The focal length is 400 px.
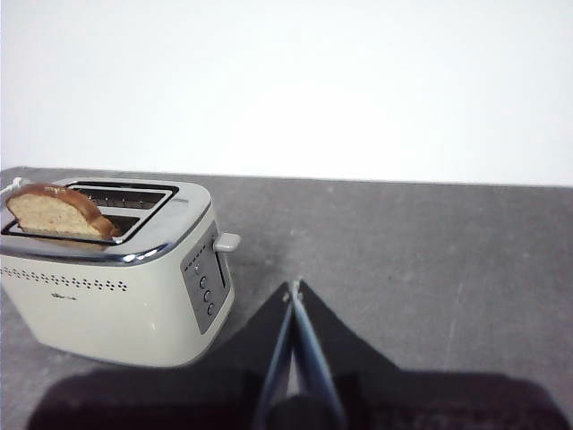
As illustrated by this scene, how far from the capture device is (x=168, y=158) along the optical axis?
3.073ft

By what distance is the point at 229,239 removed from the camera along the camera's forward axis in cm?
46.0

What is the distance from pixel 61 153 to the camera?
3.328ft

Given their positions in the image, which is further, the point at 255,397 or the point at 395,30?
the point at 395,30

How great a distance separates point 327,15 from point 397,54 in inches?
5.43

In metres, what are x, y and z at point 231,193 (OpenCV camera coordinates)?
(-0.128, -0.040, 0.830)

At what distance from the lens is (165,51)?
2.632 ft

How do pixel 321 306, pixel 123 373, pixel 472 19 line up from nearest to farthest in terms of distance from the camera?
pixel 123 373 < pixel 321 306 < pixel 472 19

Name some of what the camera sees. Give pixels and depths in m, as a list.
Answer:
- knob [226,240]: 0.460 m
- slice [59,212]: 0.400 m

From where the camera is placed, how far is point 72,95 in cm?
91.3

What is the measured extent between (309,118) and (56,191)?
508 mm

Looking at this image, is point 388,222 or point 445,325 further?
point 388,222

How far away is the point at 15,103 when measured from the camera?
3.167 ft

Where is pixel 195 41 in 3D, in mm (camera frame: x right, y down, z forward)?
(-188, -329, 777)

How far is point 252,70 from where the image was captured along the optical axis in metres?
0.778

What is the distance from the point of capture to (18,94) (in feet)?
3.118

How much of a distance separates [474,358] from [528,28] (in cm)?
50.9

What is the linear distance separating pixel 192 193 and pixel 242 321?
18.6 centimetres
